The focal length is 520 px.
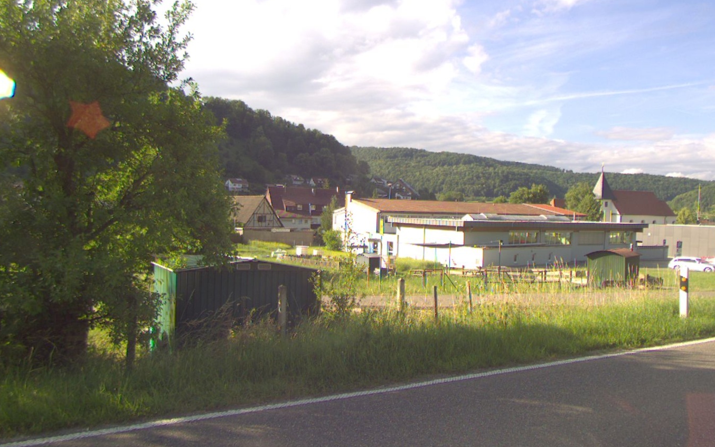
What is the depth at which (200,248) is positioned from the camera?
228 inches

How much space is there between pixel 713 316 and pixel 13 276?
1102 centimetres

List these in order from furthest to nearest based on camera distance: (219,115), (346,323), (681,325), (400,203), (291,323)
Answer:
1. (400,203)
2. (681,325)
3. (291,323)
4. (219,115)
5. (346,323)

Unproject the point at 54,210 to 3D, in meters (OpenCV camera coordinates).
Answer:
(-3.06, -0.13, 5.08)

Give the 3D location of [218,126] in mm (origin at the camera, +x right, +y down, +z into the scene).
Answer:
(-1797, -1199, 6641)

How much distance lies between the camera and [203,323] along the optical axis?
7552mm

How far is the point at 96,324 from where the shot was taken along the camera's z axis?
246 inches

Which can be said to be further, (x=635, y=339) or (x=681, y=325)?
(x=681, y=325)

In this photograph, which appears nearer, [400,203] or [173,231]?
[173,231]

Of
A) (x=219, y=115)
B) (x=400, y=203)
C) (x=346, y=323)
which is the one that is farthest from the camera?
(x=400, y=203)

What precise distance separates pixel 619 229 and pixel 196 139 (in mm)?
75409

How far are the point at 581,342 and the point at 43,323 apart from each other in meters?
7.10

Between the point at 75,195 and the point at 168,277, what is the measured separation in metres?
2.03

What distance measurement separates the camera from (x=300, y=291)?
8.78 m

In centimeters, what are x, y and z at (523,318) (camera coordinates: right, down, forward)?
(254, 142, 815)

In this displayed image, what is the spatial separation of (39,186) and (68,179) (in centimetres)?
37

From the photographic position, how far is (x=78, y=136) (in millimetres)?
6078

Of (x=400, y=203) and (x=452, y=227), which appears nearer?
(x=452, y=227)

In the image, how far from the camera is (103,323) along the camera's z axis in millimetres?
6469

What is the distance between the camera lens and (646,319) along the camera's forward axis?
8.90 m

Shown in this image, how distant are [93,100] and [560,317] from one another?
283 inches

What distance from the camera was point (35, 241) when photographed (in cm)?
527

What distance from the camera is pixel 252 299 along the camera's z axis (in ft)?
27.4
